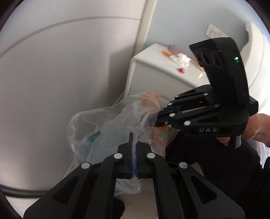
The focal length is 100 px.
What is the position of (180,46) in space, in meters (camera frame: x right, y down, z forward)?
(0.272, -0.375, 0.487)

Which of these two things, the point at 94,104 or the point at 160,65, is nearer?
the point at 160,65

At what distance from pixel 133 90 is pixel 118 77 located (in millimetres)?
203

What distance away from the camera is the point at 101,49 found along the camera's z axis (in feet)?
1.04

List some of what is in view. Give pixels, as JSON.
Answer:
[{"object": "wall socket", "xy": [213, 33]}, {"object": "clear plastic bag", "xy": [108, 125]}]

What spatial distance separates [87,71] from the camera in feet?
1.03

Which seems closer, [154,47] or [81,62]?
[81,62]

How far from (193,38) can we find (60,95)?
686mm

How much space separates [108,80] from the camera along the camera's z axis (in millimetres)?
487

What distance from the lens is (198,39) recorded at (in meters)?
0.40

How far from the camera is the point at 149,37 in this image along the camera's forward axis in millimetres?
520

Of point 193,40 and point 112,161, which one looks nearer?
point 112,161

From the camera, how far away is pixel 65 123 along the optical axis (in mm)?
323

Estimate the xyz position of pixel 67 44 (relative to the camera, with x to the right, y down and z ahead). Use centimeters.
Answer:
(-16.5, -16.3, 18.1)

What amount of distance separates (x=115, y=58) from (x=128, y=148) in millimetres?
460

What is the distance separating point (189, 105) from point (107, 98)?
50.0cm

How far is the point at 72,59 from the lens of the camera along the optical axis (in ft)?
0.75

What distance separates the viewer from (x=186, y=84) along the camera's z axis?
31.9 cm
